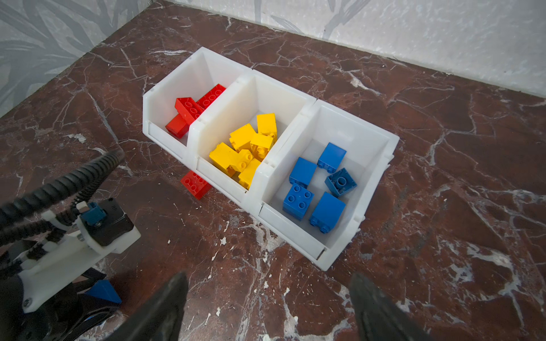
Query: If the gripper drifted off the red lego at (x=198, y=186) and ended up over the square blue brick at (x=328, y=210), which way did it drift, right or left?
(a) left (b) right
Result: b
Query: If a cloth is pulled across the picture starting from the right edge, which gets covered first: the red lego at (x=198, y=186) or the square blue brick at (x=328, y=210)?
(a) the red lego (b) the square blue brick
Result: b
